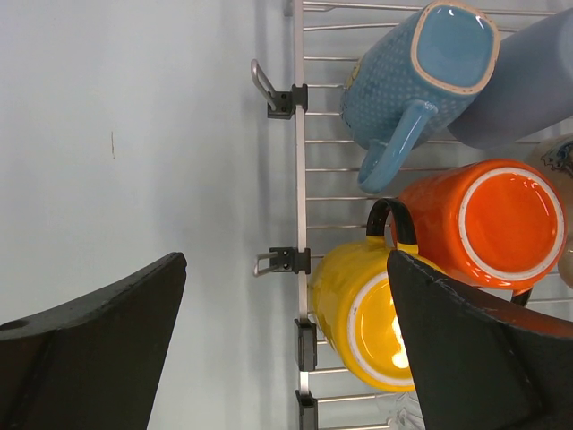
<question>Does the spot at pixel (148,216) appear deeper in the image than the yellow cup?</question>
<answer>yep</answer>
